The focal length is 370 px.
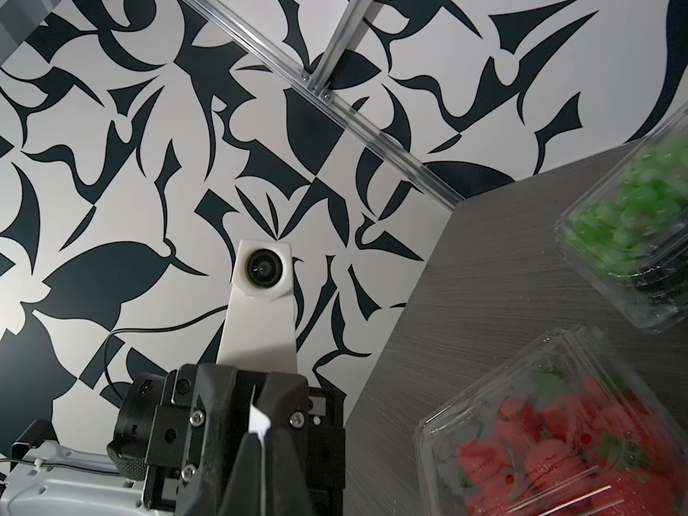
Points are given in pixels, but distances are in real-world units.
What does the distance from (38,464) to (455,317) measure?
57.1 centimetres

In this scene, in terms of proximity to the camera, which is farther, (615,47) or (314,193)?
(314,193)

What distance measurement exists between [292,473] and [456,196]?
88.7 cm

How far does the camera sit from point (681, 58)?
491mm

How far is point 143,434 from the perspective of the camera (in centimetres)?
24.1

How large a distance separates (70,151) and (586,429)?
2.718 feet

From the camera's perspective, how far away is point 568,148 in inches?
26.13

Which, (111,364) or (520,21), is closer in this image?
(520,21)

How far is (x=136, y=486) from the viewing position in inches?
11.04

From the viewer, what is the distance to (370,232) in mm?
862

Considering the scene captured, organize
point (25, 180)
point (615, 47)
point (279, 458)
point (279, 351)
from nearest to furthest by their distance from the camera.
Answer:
point (279, 458) < point (279, 351) < point (615, 47) < point (25, 180)

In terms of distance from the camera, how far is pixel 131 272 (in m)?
0.658

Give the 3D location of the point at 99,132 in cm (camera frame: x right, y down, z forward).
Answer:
(-48.6, -23.4, 65.0)

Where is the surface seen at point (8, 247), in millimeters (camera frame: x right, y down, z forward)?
(-614, -17, 577)

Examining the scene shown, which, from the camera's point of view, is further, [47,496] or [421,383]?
[421,383]

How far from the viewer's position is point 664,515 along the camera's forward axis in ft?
0.905

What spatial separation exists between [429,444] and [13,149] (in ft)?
2.676

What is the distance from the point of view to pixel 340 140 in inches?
33.51

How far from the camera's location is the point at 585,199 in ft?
1.417

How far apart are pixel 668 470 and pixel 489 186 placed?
0.618 metres

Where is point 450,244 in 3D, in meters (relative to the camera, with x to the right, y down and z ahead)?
(0.202, -0.027, 0.800)

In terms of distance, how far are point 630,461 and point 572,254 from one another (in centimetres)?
19.2

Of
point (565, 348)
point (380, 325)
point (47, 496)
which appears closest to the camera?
point (47, 496)
